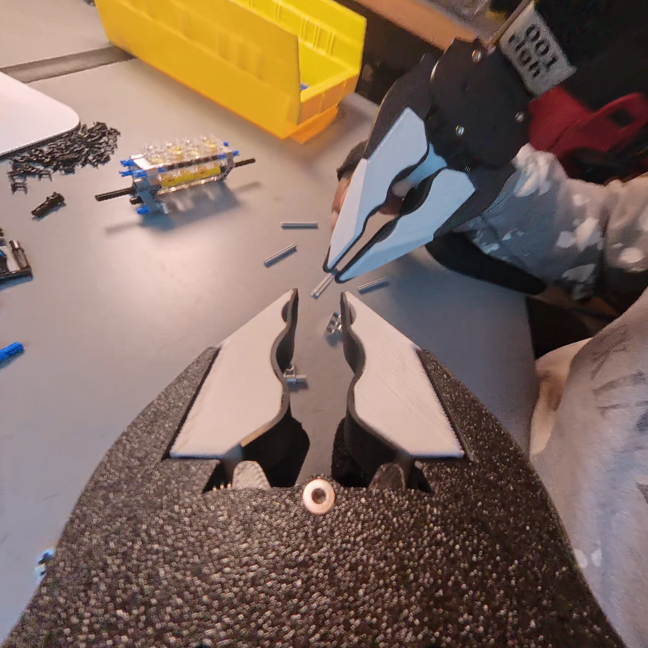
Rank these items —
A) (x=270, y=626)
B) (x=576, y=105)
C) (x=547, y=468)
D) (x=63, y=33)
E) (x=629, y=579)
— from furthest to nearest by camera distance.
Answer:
(x=576, y=105) > (x=63, y=33) > (x=547, y=468) > (x=629, y=579) > (x=270, y=626)

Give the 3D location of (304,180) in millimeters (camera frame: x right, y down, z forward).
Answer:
(-23, -173, 328)

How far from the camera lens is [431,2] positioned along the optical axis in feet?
1.53

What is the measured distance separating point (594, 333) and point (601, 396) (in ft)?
0.95

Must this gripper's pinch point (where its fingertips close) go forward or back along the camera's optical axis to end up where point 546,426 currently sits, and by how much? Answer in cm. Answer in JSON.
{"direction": "forward", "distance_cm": 7.5}

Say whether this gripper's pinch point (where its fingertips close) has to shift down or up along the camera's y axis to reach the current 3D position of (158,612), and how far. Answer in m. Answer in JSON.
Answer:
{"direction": "down", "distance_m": 0.056}

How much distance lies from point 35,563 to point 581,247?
0.47 meters

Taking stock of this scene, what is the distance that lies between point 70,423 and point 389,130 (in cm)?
23.8

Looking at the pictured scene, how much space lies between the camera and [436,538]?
4.7 cm

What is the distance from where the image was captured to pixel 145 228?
223 mm

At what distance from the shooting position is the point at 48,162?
0.738ft

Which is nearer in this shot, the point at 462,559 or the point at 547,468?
the point at 462,559

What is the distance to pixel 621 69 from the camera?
0.83 metres

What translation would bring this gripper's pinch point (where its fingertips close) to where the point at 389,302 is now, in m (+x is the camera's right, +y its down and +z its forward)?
(0.063, -0.006, 0.110)

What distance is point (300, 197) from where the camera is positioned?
0.31 metres

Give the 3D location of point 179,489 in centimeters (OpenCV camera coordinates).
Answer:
(-3.0, 3.4, 5.7)

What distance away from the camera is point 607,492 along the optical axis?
162 mm

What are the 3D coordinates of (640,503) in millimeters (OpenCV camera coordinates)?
(181, 103, 156)

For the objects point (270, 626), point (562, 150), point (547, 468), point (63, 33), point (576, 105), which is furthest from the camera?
point (562, 150)

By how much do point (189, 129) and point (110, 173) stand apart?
0.12 m

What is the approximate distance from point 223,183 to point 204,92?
0.589ft

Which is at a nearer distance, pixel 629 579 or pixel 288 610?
pixel 288 610

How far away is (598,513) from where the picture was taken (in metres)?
0.16

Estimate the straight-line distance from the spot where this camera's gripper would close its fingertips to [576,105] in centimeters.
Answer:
102.5

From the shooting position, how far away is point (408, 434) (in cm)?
6.8

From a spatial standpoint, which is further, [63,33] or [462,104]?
[63,33]

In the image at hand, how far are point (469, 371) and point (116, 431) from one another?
0.872 ft
